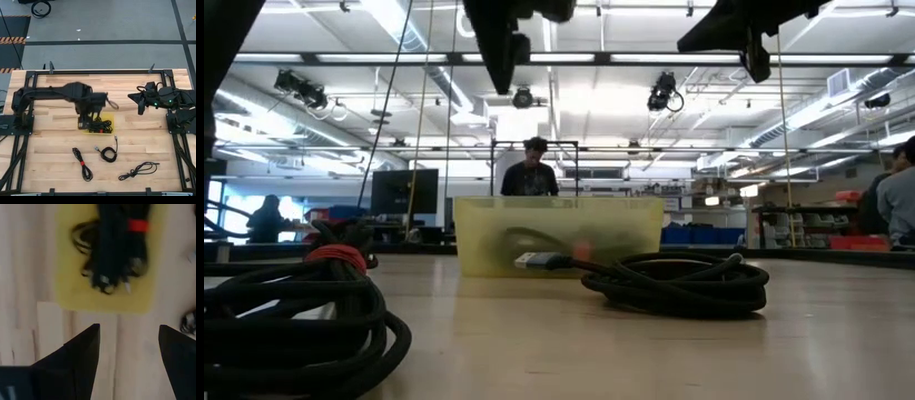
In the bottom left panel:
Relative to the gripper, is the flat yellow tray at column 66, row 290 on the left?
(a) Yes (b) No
(a)

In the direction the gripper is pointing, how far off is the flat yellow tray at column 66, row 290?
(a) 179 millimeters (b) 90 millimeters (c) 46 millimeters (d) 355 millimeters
(a)

